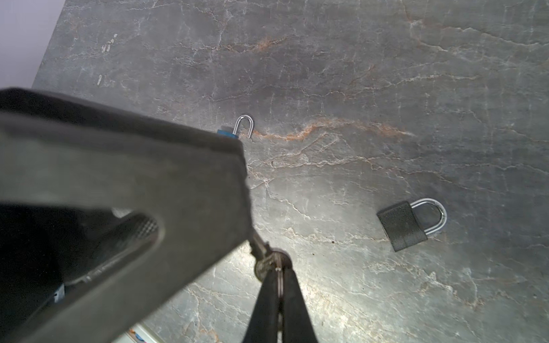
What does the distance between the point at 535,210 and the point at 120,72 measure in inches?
19.35

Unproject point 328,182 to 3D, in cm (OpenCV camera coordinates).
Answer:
(5.4, 0.9, 22.6)

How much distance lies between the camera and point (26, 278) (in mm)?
76

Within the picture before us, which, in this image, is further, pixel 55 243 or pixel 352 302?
pixel 352 302

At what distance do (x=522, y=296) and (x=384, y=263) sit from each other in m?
0.10

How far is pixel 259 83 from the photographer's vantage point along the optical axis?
258 millimetres

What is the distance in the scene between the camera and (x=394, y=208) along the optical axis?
0.20m

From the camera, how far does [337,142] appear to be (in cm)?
22.5

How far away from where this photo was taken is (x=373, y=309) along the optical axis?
20.8 centimetres

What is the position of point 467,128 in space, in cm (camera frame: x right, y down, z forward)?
(16.7, -3.5, 19.1)

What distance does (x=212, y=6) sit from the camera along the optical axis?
288 mm

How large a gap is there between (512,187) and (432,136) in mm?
67

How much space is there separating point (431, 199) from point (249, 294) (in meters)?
0.19

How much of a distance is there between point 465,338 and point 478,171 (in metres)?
0.12

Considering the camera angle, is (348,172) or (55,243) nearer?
(55,243)

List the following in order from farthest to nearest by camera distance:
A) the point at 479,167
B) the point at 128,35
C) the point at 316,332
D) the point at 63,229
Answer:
the point at 128,35 → the point at 316,332 → the point at 479,167 → the point at 63,229

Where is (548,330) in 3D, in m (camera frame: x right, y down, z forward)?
(0.199, 0.108, 0.170)

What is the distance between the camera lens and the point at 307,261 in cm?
22.9

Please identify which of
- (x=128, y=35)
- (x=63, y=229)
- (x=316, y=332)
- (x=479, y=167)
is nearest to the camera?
(x=63, y=229)

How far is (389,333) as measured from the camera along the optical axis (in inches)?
7.98

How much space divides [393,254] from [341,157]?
9.2cm

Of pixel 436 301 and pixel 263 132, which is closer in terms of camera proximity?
pixel 436 301

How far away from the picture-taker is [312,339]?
64 mm
